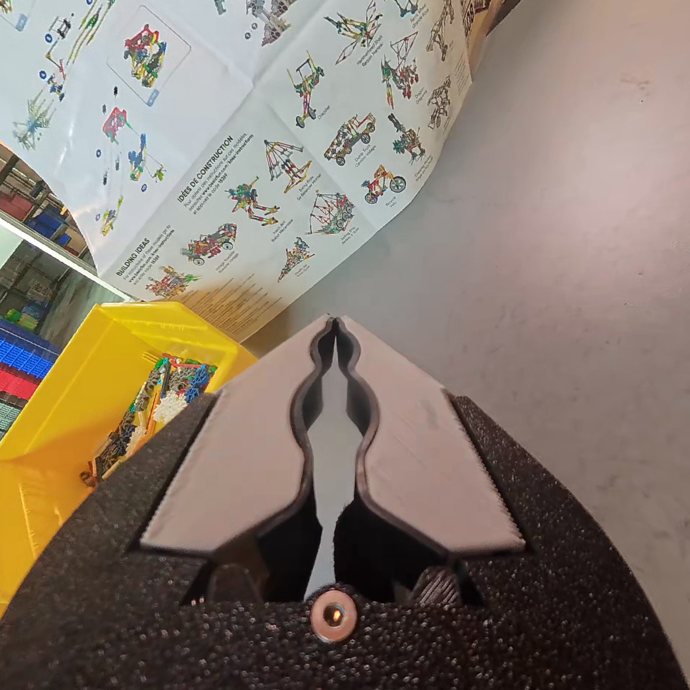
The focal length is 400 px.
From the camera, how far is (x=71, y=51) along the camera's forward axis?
360mm

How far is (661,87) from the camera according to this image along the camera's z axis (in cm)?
25.0

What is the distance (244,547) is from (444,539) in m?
0.033

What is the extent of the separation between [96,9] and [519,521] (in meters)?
0.481

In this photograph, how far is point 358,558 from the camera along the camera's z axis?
0.683ft

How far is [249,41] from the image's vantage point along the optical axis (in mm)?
297

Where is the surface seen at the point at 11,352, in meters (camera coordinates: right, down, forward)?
(-3.601, 0.097, 4.276)

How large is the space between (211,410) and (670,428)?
0.173 metres

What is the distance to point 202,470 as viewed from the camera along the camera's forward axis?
0.076 metres

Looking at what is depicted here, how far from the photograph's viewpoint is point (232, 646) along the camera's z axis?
0.155ft

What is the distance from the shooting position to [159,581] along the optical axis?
0.058 m

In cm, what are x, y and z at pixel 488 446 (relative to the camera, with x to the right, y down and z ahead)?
(3.0, 2.1, 8.3)

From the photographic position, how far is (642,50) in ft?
0.907

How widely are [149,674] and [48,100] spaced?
488 millimetres

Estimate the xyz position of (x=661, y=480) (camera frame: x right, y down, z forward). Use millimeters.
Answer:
(120, 52, 151)

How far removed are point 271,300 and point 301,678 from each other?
36.3cm

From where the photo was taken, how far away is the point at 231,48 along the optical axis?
0.987 ft

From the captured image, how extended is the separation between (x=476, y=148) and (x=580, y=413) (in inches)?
9.77
